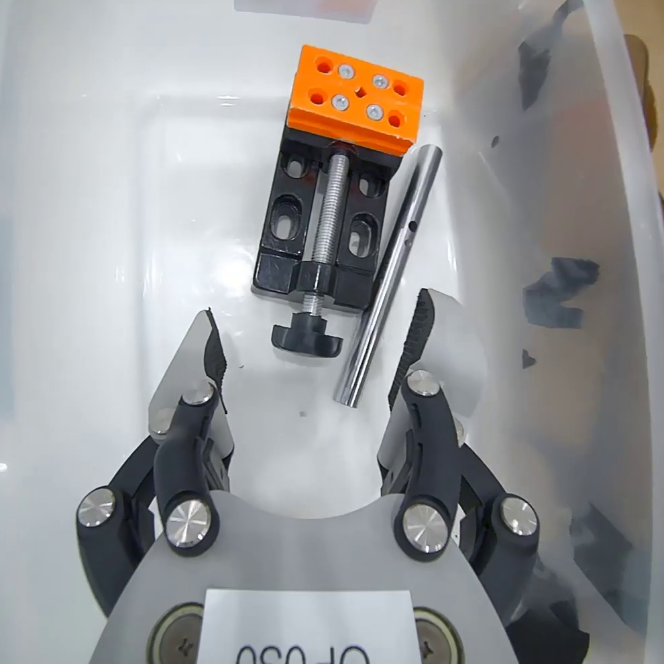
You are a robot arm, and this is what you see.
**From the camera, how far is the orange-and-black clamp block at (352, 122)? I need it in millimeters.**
Around 133 millimeters

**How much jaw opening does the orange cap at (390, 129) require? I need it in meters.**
Around 0.035 meters

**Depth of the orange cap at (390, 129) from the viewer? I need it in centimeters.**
Around 13.5 centimeters

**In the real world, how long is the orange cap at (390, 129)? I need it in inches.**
Around 2.2 inches

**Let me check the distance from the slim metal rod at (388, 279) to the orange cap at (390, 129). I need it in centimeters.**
Around 7.1 centimeters

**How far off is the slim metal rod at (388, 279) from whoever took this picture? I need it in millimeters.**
Around 169 millimeters

